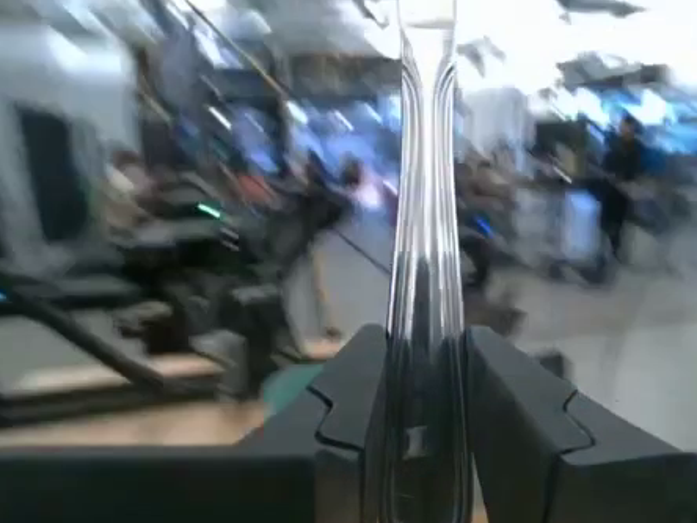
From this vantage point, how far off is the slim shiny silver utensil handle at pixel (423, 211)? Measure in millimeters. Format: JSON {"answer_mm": 92}
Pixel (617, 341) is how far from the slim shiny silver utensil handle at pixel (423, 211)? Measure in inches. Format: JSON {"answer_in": 138.0}
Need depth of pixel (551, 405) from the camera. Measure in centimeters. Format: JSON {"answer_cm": 6.9}
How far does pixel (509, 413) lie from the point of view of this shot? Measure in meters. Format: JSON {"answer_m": 0.075}
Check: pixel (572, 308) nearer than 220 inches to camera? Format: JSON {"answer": true}
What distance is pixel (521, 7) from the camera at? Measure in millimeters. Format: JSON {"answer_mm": 4413}
